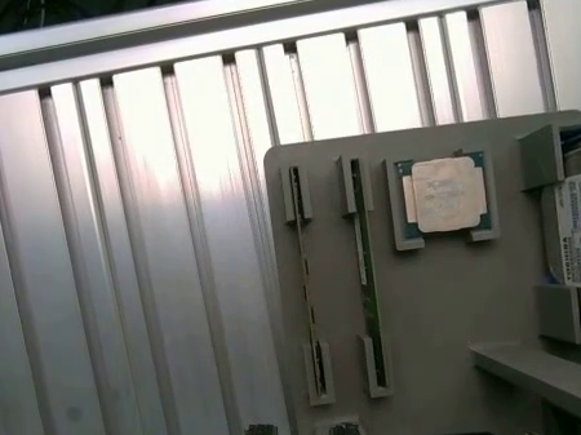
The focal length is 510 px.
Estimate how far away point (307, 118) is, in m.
0.326
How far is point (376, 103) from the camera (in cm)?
32.5
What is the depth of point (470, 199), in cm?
30.6
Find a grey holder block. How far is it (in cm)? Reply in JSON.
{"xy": [558, 310], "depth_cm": 29.8}
